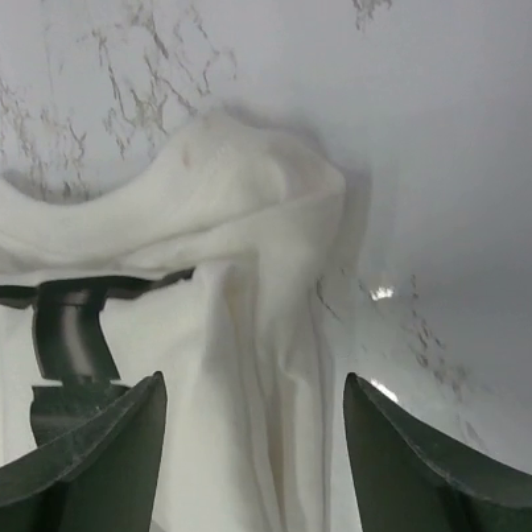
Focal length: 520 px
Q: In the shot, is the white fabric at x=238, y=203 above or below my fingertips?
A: In the shot, the white fabric at x=238, y=203 is above the fingertips.
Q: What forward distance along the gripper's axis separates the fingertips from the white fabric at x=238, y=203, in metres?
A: 0.059 metres along the approach axis.
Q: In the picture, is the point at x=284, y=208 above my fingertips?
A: Yes.
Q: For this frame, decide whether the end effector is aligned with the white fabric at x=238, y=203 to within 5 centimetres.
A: yes
